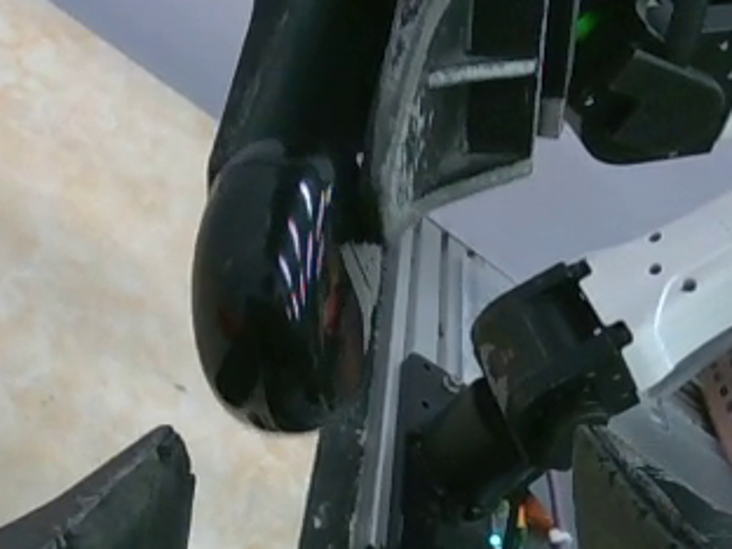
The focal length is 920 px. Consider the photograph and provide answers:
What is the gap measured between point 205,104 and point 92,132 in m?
0.193

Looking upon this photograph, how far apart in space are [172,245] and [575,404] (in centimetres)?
25.7

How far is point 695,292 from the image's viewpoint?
454 mm

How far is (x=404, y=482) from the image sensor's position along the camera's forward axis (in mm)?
521

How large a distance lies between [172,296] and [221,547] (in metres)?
0.160

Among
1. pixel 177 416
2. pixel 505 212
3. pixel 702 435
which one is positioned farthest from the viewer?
pixel 702 435

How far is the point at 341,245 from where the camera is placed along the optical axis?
0.143 m

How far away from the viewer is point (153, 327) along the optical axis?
49.5 centimetres

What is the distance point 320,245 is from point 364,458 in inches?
16.67

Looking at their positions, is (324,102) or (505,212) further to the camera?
(505,212)

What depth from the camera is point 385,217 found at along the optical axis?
0.150 meters

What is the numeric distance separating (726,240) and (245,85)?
0.359 metres

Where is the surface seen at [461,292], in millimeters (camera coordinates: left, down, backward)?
(-79, 15, -763)

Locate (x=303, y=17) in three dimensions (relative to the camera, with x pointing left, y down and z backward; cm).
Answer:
(1.1, -4.5, -16.5)

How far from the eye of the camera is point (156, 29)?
2.429 ft

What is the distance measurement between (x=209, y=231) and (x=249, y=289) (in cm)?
1.2

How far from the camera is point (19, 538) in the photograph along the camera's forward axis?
96 millimetres

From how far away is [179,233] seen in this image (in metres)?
0.569

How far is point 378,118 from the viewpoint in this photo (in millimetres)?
153

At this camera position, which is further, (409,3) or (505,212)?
(505,212)

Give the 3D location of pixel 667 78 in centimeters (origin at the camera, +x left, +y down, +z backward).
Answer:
(-10.0, -6.5, -30.7)

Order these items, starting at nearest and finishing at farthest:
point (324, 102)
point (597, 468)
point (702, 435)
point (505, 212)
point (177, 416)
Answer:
1. point (597, 468)
2. point (324, 102)
3. point (177, 416)
4. point (505, 212)
5. point (702, 435)

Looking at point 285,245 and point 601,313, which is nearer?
point 285,245
